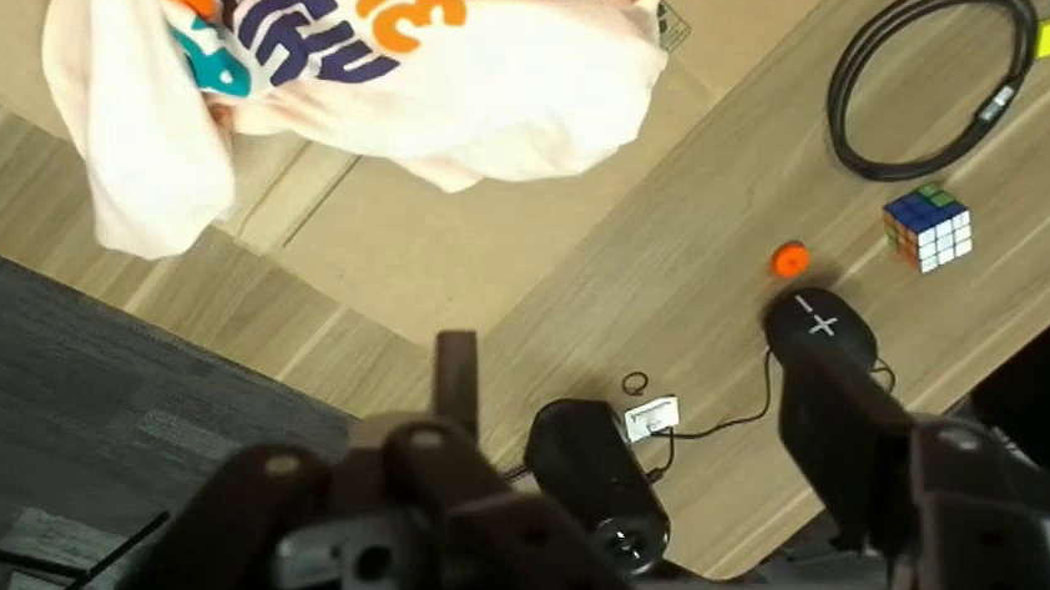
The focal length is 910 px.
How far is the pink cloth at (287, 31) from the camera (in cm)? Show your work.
Actual span ~ 27.7 cm
Edges: (44, 31), (656, 31)
Apparent span = 656 - 44 = 612 px
Distance = focal length * actual span / apparent span = 910 * 27.7 / 612 = 41.2 cm
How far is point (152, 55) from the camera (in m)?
0.366
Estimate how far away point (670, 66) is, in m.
0.503
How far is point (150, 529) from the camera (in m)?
2.003
